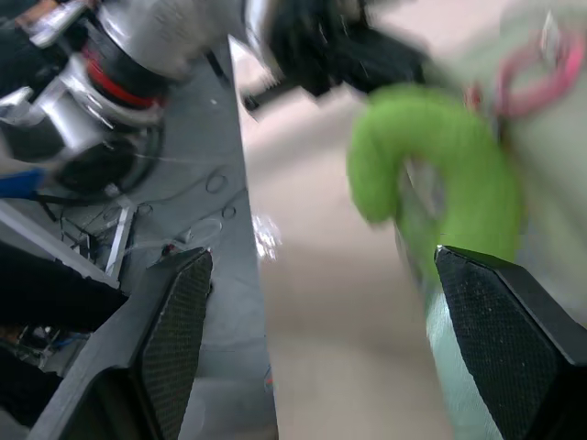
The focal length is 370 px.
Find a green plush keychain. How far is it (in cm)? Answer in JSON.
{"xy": [410, 121], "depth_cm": 12.5}
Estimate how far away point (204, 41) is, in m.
0.24
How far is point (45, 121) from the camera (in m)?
0.26
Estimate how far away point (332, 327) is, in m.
0.25
